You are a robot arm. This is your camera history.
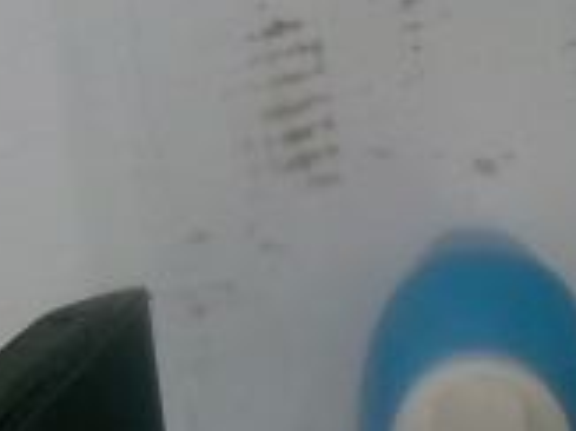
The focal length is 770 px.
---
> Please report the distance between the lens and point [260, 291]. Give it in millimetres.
333 millimeters
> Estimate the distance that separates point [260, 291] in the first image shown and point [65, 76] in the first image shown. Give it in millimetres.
126 millimeters
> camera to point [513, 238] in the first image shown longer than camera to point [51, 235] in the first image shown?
nope
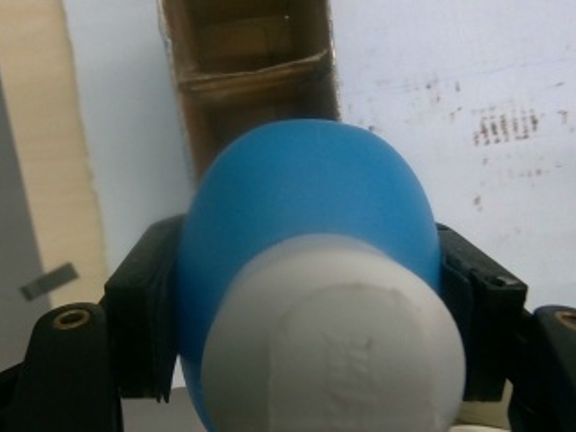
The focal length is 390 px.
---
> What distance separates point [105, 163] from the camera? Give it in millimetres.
399 millimeters
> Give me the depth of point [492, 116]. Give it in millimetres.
440 millimeters
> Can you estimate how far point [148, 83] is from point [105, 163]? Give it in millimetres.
95 millimeters
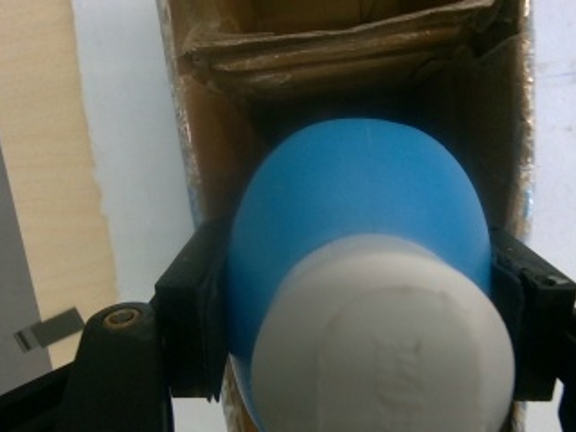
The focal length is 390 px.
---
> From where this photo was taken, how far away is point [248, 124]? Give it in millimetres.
189 millimeters
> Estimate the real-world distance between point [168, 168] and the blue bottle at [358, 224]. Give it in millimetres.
243 millimeters
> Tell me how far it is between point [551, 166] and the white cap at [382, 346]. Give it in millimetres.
281 millimeters
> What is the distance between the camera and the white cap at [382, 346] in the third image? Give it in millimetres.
55 millimeters
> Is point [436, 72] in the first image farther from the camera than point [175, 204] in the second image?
nope
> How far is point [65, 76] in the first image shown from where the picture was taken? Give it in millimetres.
353 millimeters
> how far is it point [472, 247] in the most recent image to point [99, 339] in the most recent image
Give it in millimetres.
72 millimeters
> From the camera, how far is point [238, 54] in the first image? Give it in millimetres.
335 millimeters
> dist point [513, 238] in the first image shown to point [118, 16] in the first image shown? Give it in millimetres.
193 millimeters
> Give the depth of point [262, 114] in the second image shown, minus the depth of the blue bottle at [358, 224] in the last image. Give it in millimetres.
327 millimeters
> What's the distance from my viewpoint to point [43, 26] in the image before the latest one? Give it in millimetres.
384 millimeters
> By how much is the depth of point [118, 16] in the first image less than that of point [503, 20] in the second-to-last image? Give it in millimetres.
83 millimeters
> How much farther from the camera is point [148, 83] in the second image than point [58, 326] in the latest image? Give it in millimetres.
63 millimeters
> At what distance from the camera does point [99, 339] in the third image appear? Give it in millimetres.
64 millimeters
